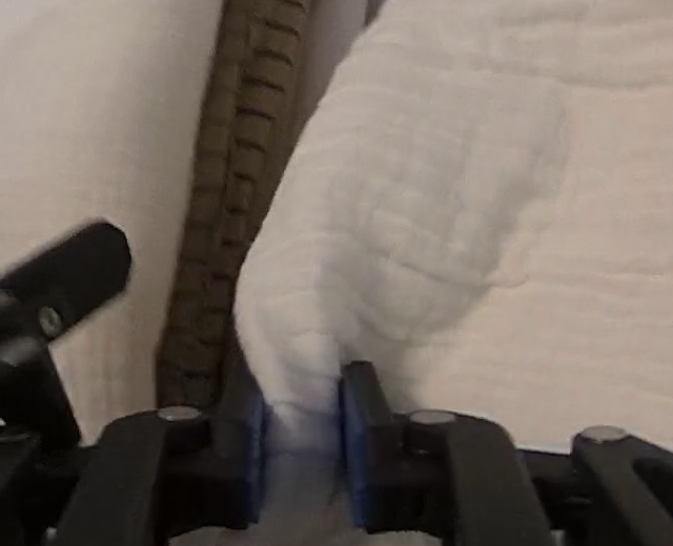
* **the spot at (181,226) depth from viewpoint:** 0.238 m.
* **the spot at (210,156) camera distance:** 0.258 m.
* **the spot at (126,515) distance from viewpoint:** 0.073 m.
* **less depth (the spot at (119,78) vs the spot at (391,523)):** The spot at (391,523).
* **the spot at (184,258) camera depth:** 0.249 m.
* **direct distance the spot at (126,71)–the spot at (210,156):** 0.043 m.
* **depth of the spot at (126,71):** 0.228 m.
